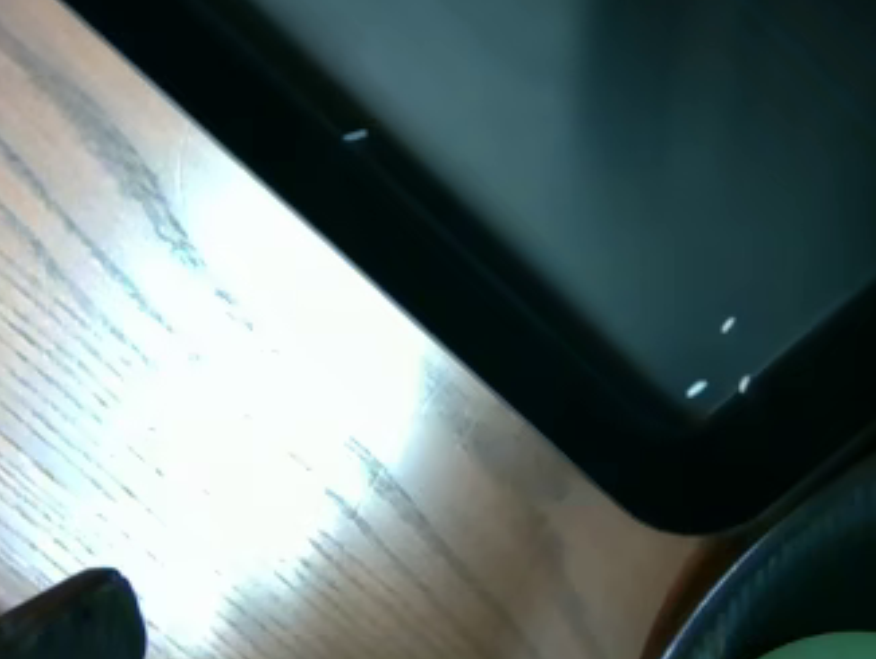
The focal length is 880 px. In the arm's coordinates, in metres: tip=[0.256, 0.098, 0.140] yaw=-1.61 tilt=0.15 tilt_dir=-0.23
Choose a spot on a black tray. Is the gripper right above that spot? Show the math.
Black tray: at (670, 76)
Spot straight below the gripper: (542, 256)
Offset right in the image ~ 0.033 m
Offset up in the image ~ 0.049 m
Image right, in the arm's axes = (cos(yaw), sin(yaw)) = (cos(-1.61), sin(-1.61)) = (-0.039, -0.999)
Image up, in the arm's axes = (-sin(yaw), cos(yaw)) = (0.999, -0.039)
Move = offset right * image right + offset up * image up = 0.033 * (-0.039, -0.999) + 0.049 * (0.999, -0.039) = (0.048, -0.035) m
Target = tip + move = (0.256, 0.098) + (0.048, -0.035) = (0.304, 0.063) m
Length of the move = sqrt(0.048**2 + (-0.035)**2) = 0.059 m
Lined up (within 0.02 m)? 0.059 >= 0.02, so no
